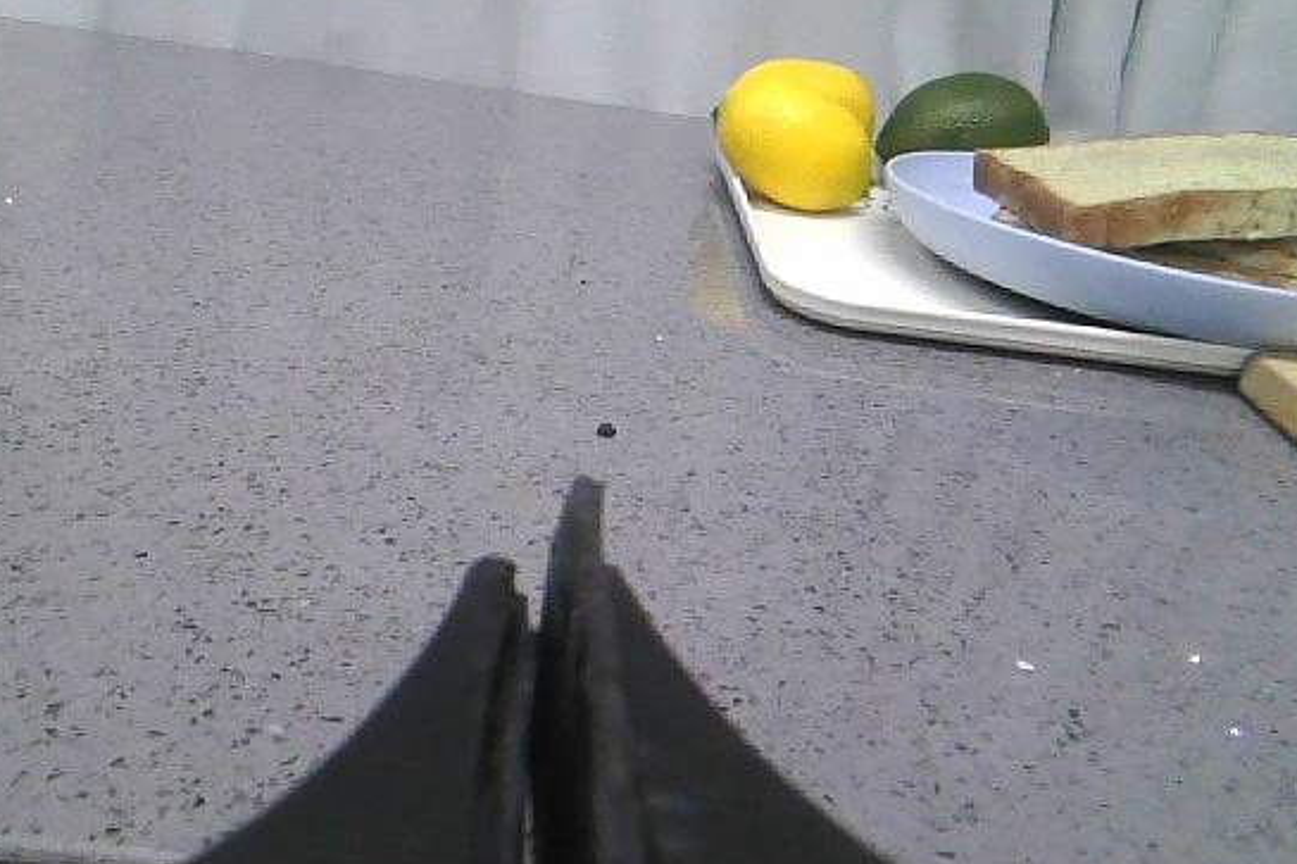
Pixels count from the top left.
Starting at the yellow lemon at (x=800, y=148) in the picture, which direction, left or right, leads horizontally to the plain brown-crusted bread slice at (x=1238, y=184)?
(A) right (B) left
(A) right
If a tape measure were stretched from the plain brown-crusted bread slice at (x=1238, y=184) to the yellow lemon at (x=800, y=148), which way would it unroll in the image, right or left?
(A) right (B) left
(B) left
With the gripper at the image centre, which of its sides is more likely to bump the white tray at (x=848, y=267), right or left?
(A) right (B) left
(A) right
